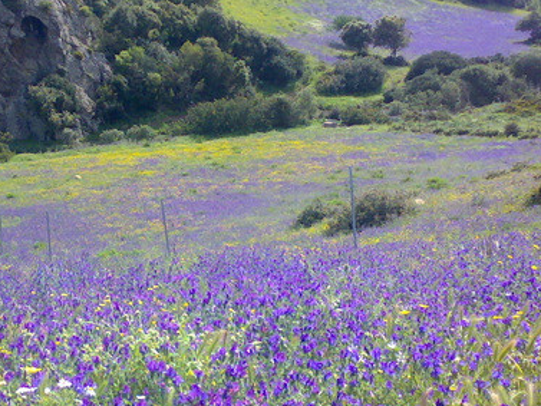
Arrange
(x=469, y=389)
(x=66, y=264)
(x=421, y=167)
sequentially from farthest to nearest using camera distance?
(x=421, y=167)
(x=66, y=264)
(x=469, y=389)

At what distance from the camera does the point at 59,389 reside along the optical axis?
3892mm

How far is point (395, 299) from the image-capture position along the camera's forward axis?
609cm

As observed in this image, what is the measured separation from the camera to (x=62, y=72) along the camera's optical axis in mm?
57111

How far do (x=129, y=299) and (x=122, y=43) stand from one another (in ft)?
192

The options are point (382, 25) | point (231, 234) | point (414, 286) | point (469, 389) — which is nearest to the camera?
point (469, 389)

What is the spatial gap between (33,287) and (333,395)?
4943mm

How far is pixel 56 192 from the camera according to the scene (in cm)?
3090

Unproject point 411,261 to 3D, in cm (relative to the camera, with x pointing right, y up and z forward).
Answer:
(153, -65, 897)

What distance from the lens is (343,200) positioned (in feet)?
76.4

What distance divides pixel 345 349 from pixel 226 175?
28690mm

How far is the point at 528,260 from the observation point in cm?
833

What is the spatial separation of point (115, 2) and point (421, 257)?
2431 inches

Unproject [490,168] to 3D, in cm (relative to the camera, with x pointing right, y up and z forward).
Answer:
(761, 122, 2876)

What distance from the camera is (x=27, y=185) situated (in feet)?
110

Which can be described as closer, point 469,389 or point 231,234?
point 469,389

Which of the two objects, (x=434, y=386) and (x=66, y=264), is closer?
(x=434, y=386)

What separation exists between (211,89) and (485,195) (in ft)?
137

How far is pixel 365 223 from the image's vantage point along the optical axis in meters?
20.5

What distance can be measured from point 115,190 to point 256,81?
34.8 metres

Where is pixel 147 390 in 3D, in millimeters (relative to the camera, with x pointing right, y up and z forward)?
(-657, -1002, 4118)

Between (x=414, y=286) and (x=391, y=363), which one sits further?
(x=414, y=286)

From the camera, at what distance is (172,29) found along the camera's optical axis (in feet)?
215
